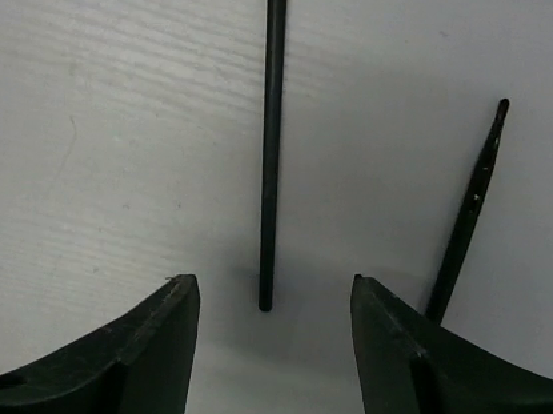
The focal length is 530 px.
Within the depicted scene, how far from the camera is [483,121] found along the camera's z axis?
0.166 m

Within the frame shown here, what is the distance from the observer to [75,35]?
16.4cm

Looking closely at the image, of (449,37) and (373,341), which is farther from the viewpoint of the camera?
(449,37)

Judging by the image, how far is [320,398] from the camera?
0.180 meters

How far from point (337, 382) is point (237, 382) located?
3.4cm

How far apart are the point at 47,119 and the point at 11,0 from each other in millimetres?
38

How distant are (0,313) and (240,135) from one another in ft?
0.336

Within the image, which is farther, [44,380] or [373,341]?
[373,341]

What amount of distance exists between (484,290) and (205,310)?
0.093m

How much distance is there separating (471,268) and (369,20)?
8.6 centimetres

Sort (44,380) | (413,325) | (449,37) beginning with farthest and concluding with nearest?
(449,37) > (413,325) > (44,380)

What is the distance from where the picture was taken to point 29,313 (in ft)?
0.581

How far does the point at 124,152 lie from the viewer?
169 mm

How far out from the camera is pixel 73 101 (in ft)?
0.548

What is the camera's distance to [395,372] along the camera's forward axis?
0.090 meters

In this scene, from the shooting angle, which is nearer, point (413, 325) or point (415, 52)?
point (413, 325)

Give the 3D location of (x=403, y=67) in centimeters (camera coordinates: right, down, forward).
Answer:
(3.9, -4.4, 16.4)

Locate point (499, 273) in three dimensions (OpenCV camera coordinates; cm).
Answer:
(7.3, 2.2, 17.3)

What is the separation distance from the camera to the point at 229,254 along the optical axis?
0.173 meters

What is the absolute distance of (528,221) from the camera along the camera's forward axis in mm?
170

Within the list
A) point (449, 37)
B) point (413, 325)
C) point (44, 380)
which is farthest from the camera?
point (449, 37)

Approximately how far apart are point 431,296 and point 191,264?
0.080 m

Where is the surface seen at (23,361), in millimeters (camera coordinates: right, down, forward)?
(-88, 54, 180)
